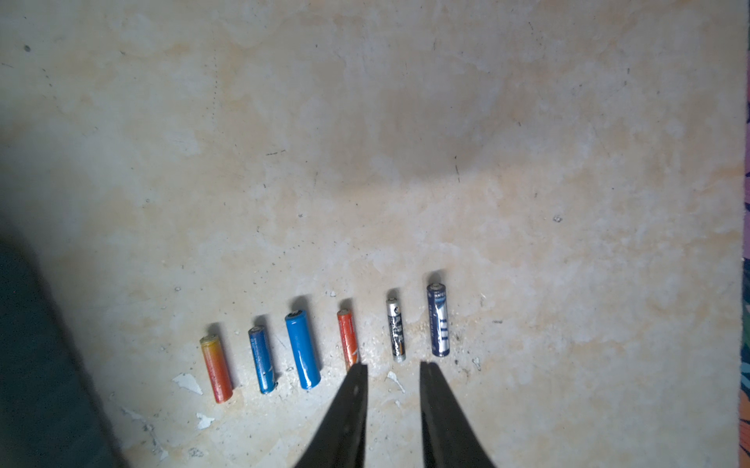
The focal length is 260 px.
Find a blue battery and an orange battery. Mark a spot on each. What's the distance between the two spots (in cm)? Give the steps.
Blue battery: at (298, 327), depth ~ 17.4 cm
Orange battery: at (220, 379), depth ~ 17.5 cm
Gap across the image ~ 6.2 cm
Depth gap = 17.5 - 17.4 = 0.1 cm
Total distance = sqrt(gap across the image**2 + depth gap**2) = sqrt(6.2**2 + 0.1**2) = 6.2 cm
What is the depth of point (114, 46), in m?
0.157
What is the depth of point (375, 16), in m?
0.172
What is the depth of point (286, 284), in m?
0.183
